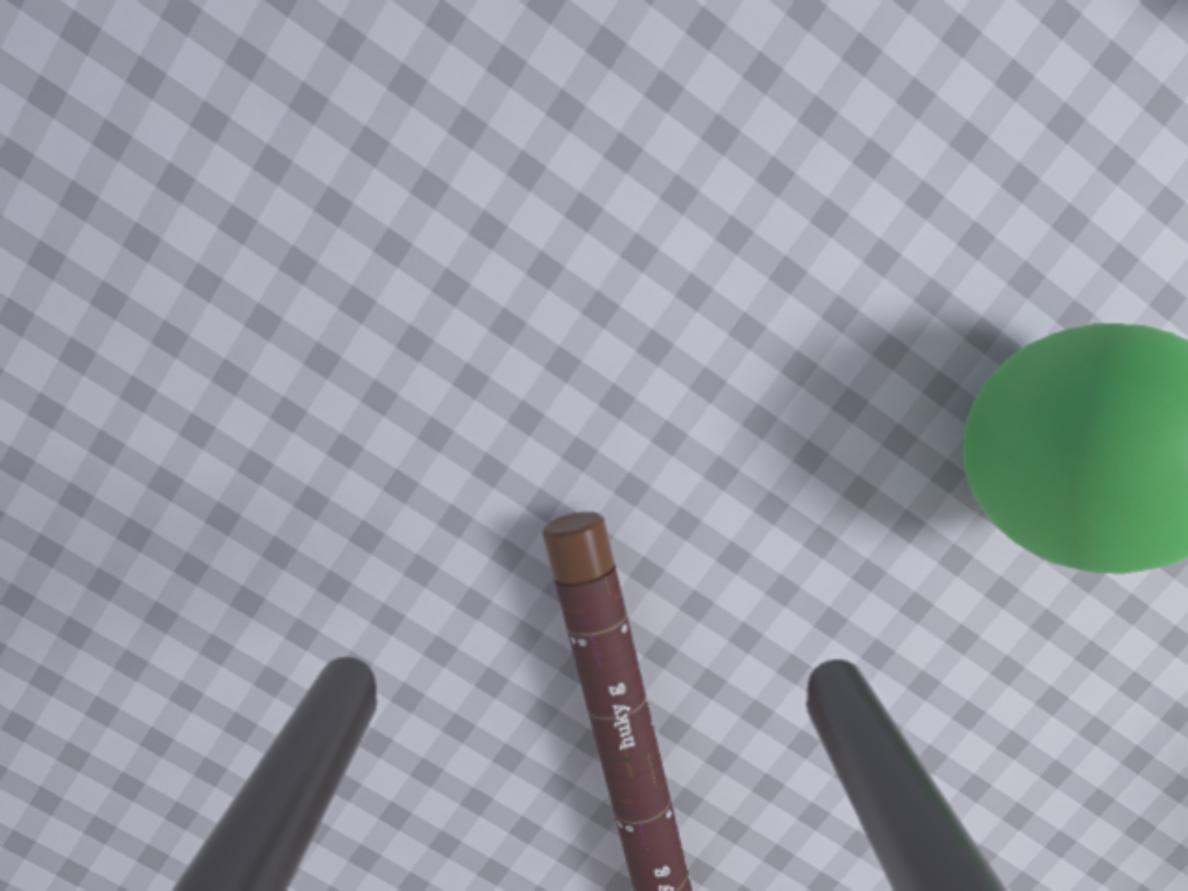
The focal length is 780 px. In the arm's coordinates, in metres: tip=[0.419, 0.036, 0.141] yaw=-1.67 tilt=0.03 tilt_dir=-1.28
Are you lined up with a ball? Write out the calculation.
Ball: at (1086, 448)
Where the gripper would land: (585, 547)
Offset right in the picture ≈ 0.099 m
Offset up in the picture ≈ 0.032 m
Picture right, in the arm's axes = (cos(yaw), sin(yaw)) = (cos(-1.67), sin(-1.67)) = (-0.099, -0.995)
Picture up, in the arm's axes = (-sin(yaw), cos(yaw)) = (0.995, -0.099)
Move = offset right × picture right + offset up × picture up = 0.099 × (-0.099, -0.995) + 0.032 × (0.995, -0.099) = (0.022, -0.102) m
Target = tip + move = (0.419, 0.036) + (0.022, -0.102) = (0.441, -0.066) m
Length of the move = √(0.022² + (-0.102)²) = 0.104 m
Lined up (within 0.02 m)? 0.104 ≥ 0.02, so no
